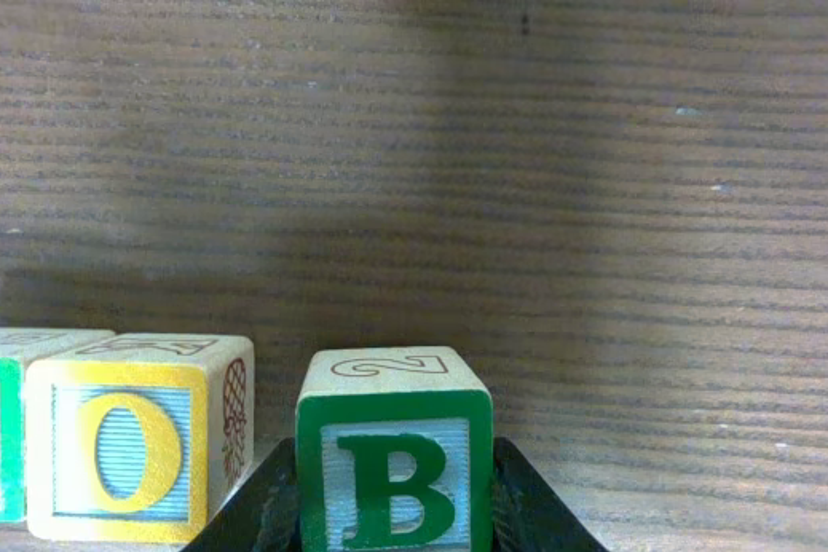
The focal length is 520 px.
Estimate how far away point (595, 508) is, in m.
0.113
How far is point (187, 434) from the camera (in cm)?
8.2
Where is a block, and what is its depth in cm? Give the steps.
Location: (393, 407)
Edge pixels: (297, 461), (491, 458)
Span in the image = √((491 - 297)² + (461 - 458)²) = 194 px
Actual span ≈ 2.9 cm
Distance from the camera = focal length × actual span / span in the image = 520 × 2.9 / 194 = 7.8 cm
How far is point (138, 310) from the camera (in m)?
0.111
